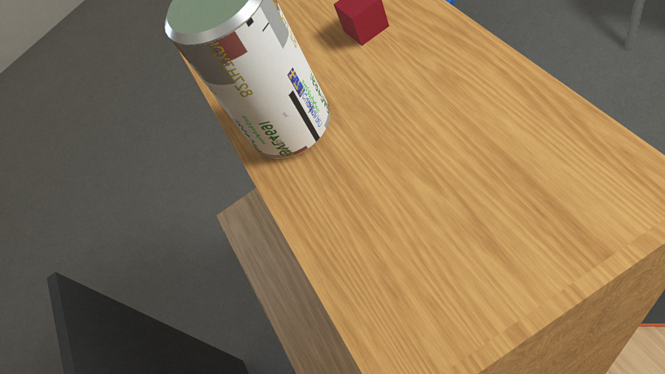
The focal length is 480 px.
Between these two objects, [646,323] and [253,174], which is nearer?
[253,174]

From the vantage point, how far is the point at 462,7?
81.78 inches

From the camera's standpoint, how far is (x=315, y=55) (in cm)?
41.1

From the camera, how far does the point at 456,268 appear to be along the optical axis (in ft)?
0.910

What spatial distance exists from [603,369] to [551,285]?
403mm

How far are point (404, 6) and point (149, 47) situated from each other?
260.4 centimetres

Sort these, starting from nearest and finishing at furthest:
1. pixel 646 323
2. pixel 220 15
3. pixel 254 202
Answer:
pixel 220 15
pixel 646 323
pixel 254 202

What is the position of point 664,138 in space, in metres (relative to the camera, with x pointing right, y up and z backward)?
(1.028, 0.151, -1.500)

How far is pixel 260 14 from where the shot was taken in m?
0.269

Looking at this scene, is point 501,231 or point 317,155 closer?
point 501,231

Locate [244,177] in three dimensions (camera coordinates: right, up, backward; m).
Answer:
(-0.358, 0.038, -1.972)

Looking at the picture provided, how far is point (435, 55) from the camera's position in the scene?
0.367 metres

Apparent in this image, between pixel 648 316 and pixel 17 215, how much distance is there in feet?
8.328

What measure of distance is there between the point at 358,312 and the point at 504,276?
8.4 cm

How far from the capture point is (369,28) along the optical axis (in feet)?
1.282

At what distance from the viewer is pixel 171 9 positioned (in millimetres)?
287

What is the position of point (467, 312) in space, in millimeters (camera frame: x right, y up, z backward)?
(74, -68, -263)

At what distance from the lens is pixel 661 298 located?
0.689 metres

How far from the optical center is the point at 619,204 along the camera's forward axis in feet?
0.876

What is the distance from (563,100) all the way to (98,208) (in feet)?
7.214

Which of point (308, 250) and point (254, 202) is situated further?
point (254, 202)

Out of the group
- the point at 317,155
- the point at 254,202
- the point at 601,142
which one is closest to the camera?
the point at 601,142

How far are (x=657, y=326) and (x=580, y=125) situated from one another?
21.09 inches
